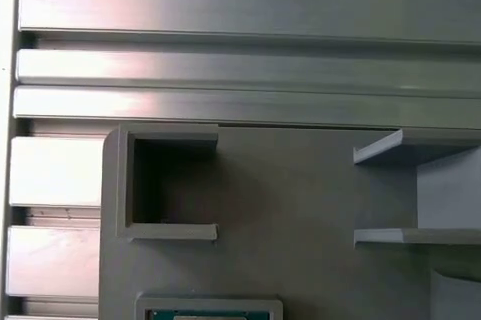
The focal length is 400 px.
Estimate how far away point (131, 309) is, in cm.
16.6
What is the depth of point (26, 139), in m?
0.176
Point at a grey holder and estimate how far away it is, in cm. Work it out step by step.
Position in the image: (455, 163)
Edge pixels: (427, 130), (427, 243)
Size in pixels = 243 - 130 = 113 px
Physical size: about 3.8 cm
Depth = focal length * physical size / size in pixels = 400 * 3.8 / 113 = 13.5 cm
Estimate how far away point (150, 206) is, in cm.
16.4
